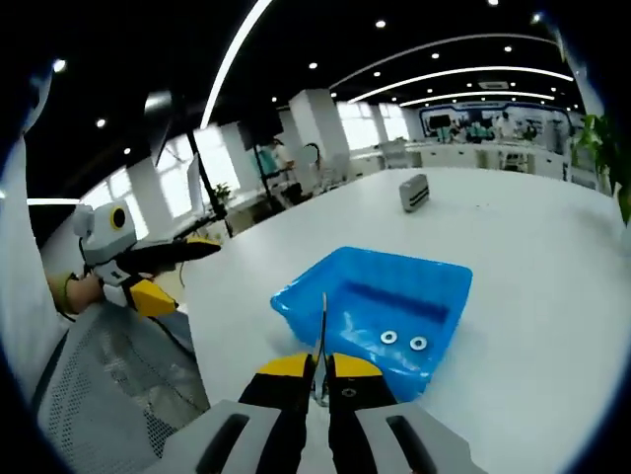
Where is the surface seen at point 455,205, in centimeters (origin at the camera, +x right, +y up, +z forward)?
(32.2, 10.9, 40.1)

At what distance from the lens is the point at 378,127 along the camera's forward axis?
16.566 ft

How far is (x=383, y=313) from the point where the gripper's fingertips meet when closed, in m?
0.107

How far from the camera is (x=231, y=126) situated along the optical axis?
353.2 cm

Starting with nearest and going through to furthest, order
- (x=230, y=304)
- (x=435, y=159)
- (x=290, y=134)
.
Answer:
1. (x=230, y=304)
2. (x=435, y=159)
3. (x=290, y=134)

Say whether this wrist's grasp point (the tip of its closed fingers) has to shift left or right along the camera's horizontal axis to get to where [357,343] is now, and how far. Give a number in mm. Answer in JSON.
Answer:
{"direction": "right", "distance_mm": 34}

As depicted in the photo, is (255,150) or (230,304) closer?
(230,304)

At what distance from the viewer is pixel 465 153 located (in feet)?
5.638

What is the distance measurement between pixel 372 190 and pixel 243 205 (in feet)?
5.217

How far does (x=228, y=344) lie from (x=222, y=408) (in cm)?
21.5

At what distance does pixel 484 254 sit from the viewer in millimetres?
230

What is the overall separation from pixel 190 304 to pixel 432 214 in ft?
1.769

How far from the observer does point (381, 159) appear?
2767 millimetres

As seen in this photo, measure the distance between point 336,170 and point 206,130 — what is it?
3064 millimetres

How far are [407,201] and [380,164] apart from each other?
2.785 m

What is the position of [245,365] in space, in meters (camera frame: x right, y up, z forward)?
(-0.080, -0.125, 0.197)

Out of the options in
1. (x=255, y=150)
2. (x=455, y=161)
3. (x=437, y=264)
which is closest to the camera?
(x=437, y=264)

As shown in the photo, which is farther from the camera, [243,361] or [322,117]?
[322,117]

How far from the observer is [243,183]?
3966mm

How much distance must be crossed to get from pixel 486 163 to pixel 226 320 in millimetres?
3226

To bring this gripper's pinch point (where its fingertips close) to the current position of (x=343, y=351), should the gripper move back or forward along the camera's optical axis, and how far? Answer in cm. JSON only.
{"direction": "forward", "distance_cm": 2.1}

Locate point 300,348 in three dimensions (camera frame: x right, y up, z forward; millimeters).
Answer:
(-18, -100, 204)

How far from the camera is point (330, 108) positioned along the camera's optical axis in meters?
3.375

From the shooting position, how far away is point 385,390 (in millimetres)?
63

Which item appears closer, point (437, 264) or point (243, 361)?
point (437, 264)

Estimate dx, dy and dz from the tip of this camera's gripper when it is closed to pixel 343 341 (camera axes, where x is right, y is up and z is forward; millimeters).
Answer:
(15, -2, 15)

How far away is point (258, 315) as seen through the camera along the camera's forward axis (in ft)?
0.902
